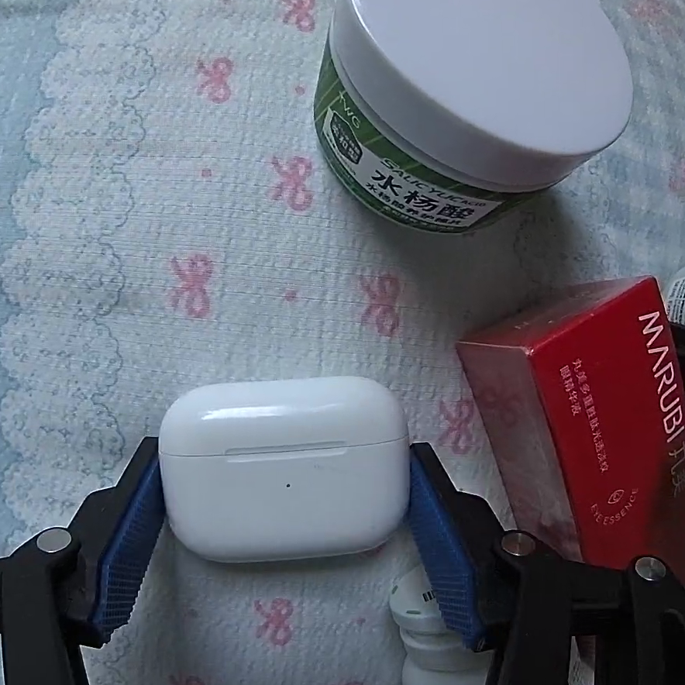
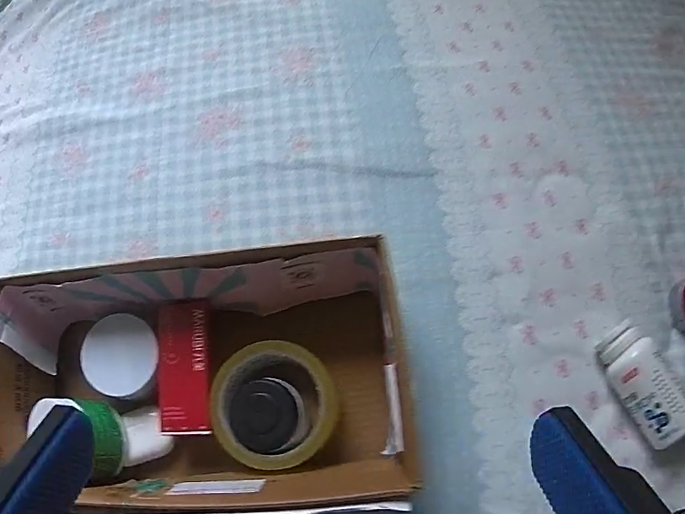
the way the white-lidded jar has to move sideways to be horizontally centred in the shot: right.
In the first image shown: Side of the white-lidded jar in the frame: right.
